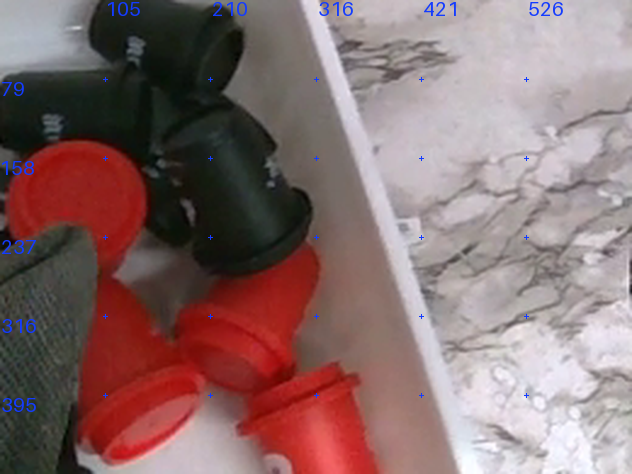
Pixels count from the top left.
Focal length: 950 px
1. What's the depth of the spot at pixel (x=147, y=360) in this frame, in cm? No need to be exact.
26 centimeters
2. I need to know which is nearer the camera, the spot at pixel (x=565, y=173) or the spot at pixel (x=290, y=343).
the spot at pixel (x=290, y=343)
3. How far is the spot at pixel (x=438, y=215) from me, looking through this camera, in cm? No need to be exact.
32 centimeters
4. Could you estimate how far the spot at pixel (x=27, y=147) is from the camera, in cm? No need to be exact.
29 centimeters
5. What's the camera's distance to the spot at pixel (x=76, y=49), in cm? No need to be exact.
32 centimeters
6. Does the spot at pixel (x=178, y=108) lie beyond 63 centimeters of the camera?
no
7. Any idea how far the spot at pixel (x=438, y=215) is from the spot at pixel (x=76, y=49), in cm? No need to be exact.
13 centimeters
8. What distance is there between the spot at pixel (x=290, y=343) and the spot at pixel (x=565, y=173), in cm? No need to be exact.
13 centimeters
